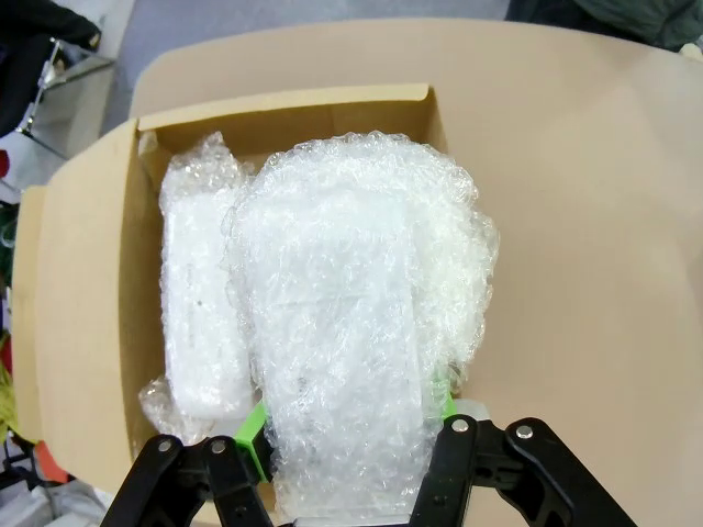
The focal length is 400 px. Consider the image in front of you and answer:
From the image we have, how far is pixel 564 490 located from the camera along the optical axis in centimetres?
7.4

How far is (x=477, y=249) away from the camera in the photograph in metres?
0.121

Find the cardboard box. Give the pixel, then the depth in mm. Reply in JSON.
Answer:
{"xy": [286, 103], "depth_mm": 207}

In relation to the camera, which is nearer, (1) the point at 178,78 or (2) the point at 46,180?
(1) the point at 178,78

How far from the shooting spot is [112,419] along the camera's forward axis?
0.642 feet

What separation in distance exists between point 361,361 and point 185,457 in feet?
0.191

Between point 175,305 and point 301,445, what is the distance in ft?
0.428

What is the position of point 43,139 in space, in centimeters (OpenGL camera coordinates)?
(-140.5, 58.8, -134.5)

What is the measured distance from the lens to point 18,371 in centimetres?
25.7

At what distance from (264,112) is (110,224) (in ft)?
0.376

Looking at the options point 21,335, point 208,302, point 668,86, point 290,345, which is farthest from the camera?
point 668,86

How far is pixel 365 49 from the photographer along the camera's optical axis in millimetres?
307

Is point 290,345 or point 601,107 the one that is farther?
point 601,107

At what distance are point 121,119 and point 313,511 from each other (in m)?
1.655

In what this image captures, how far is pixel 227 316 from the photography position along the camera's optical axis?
20.6cm

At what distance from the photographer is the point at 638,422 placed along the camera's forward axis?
0.255 m

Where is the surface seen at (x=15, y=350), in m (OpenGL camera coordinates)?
(-0.303, -0.073, -0.260)

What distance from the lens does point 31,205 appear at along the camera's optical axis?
282 mm
